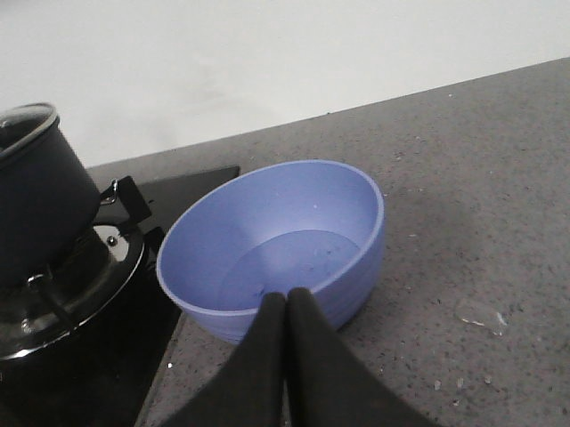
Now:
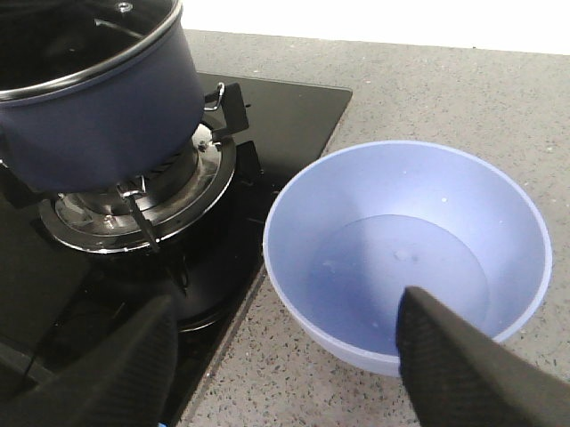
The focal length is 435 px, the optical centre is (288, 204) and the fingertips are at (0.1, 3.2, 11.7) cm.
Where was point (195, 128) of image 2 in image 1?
[94, 218]
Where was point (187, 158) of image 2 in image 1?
[95, 251]
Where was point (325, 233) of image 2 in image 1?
[226, 265]
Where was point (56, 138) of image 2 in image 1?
out of view
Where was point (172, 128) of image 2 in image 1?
[67, 215]
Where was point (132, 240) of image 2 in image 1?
[50, 332]
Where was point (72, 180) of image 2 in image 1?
out of view
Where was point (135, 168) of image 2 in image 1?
[37, 256]
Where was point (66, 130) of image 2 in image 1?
out of view
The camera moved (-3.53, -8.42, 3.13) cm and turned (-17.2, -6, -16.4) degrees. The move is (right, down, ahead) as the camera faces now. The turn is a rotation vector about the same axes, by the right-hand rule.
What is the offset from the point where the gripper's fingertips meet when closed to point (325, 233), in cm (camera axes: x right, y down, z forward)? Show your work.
In image 1: (226, 265)
Lens distortion: small
Corrected for the turn = (226, 265) rotated by (17.2, 6, 16.4) degrees = (275, 122)
Parallax in y = 122 - 233 = -111 px
Pixels from centre = 122 - 204 = -82 px
Depth = (focal length · move down - pixels from centre · move ahead) / parallax = (435 · (-8.42) - (-82) · 3.13) / (-111) = (-3662.7 - (-256.66)) / (-111) = -3406.04 / (-111) = 30.7 cm
Right of the camera = (x - centre x) · depth / focal length = (325 - 288) · 30.7 / 435 = 2.6 cm
Down from the camera = (y - centre y) · depth / focal length = (233 - 204) · 30.7 / 435 = 2.0 cm
Offset = (right, down, depth) - fingertips = (2.6, 2.0, 30.7) - (0.1, 3.2, 11.7) = (2.5, -1.2, 19.0) cm
Between the fingers? no
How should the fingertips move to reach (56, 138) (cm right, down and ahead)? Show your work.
In image 1: out of view, so can't triangulate
Depth by eye ≈ 26.5 cm
Right of the camera = (x - centre x) · depth / focal length = (56 - 288) · 26.5 / 435 = -14.1 cm
Down from the camera = (y - centre y) · depth / focal length = (138 - 204) · 26.5 / 435 = -4.0 cm
Offset = (right, down, depth) - fingertips = (-14.1, -4.0, 26.5) - (0.1, 3.2, 11.7) = (-14.2, -7.2, 14.8) cm
Between the fingers? no
